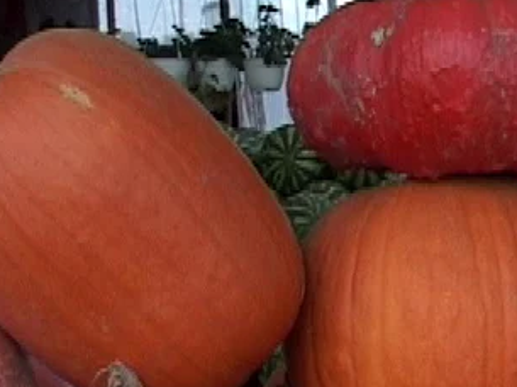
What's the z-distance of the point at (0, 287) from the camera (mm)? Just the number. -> 2030
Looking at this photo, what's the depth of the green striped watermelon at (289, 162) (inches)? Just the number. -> 165.4
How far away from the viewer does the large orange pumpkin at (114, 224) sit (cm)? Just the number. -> 200.4
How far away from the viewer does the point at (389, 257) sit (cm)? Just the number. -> 220.2
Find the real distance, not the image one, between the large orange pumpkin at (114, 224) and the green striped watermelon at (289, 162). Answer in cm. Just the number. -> 219.9
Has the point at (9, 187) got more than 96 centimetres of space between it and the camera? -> Yes
